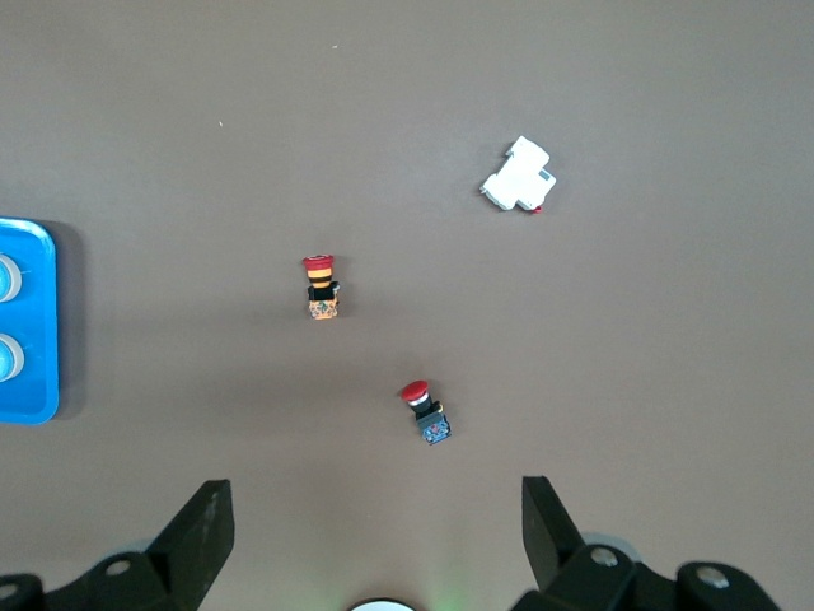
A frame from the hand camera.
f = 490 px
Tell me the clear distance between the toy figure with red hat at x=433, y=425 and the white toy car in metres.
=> 0.237
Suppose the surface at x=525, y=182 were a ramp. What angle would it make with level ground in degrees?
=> 1
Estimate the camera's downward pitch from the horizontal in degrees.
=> 81
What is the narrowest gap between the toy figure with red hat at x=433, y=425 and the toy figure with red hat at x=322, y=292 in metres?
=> 0.132
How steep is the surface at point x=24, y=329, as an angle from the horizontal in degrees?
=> 1
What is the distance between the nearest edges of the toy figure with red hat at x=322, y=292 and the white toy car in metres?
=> 0.196
